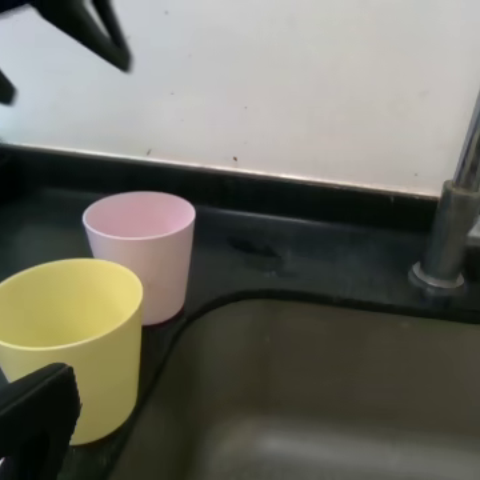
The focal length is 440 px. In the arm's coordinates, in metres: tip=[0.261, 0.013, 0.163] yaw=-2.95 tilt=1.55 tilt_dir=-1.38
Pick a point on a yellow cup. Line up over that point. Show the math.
Yellow cup: pixel (58, 315)
Going straight down, the gripper lands: below the picture
Error right in the picture ~ -0.133 m
Error up in the picture ~ 0.132 m
Picture right, in the arm's axes = (cos(yaw), sin(yaw)) = (cos(-2.95), sin(-2.95)) = (-0.982, -0.190)
Picture up, in the arm's axes = (-sin(yaw), cos(yaw)) = (0.190, -0.982)
Move = error right * picture right + error up * picture up = -0.133 * (-0.982, -0.190) + 0.132 * (0.190, -0.982) = (0.156, -0.104) m
New position = tip + move = (0.261, 0.013) + (0.156, -0.104) = (0.417, -0.091) m
Length of the move = sqrt(0.156**2 + (-0.104)**2) = 0.187 m
Lined up before moving (within 0.02 m)? 0.187 >= 0.02, so no
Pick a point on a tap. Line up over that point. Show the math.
Tap: pixel (467, 228)
Going straight down, the gripper lands: below the picture
Error right in the picture ~ 0.160 m
Error up in the picture ~ 0.279 m
Picture right, in the arm's axes = (cos(yaw), sin(yaw)) = (cos(-2.95), sin(-2.95)) = (-0.982, -0.190)
Picture up, in the arm's axes = (-sin(yaw), cos(yaw)) = (0.190, -0.982)
Move = error right * picture right + error up * picture up = 0.160 * (-0.982, -0.190) + 0.279 * (0.190, -0.982) = (-0.104, -0.304) m
New position = tip + move = (0.261, 0.013) + (-0.104, -0.304) = (0.157, -0.291) m
Length of the move = sqrt((-0.104)**2 + (-0.304)**2) = 0.321 m
Lined up before moving (within 0.02 m)? 0.321 >= 0.02, so no
